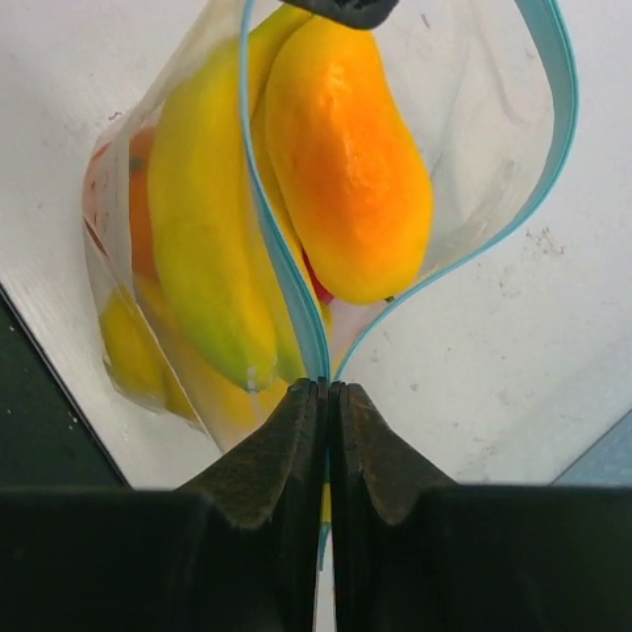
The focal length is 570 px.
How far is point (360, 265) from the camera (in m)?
0.23
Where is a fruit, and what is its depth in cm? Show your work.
Location: (342, 150)
Edges: (279, 185), (410, 134)
Span in pixels = √((410 - 279)² + (185 - 134)²) = 141 px
True span ≈ 5.6 cm
Depth = focal length · true span / span in pixels = 570 · 5.6 / 141 = 22.6 cm
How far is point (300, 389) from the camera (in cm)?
12.6
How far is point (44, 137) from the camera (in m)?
0.35
